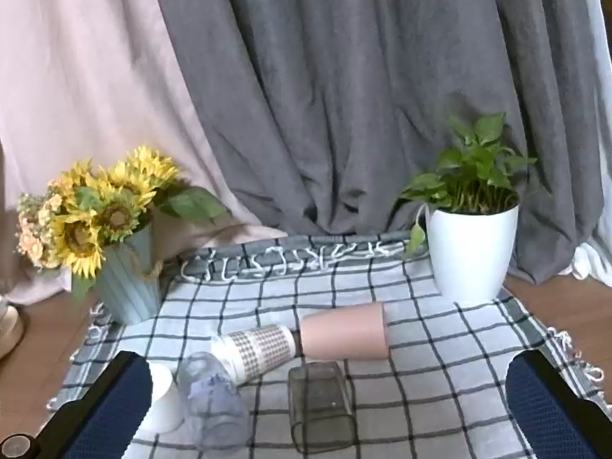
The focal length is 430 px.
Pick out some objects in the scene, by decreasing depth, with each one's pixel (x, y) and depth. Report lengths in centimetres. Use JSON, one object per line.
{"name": "blue flower vase", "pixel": [127, 284], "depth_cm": 63.1}
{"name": "green potted plant", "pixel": [471, 195], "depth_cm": 60.7}
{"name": "white plant pot", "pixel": [470, 254], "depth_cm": 58.1}
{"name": "yellow sunflower bouquet", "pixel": [90, 209], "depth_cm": 52.4}
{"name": "pink cup", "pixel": [355, 332], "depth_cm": 52.1}
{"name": "white patterned cup", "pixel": [245, 355], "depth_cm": 50.0}
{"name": "gray transparent cup", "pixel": [322, 419], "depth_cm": 45.8}
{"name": "white cup", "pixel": [165, 413], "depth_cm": 43.8}

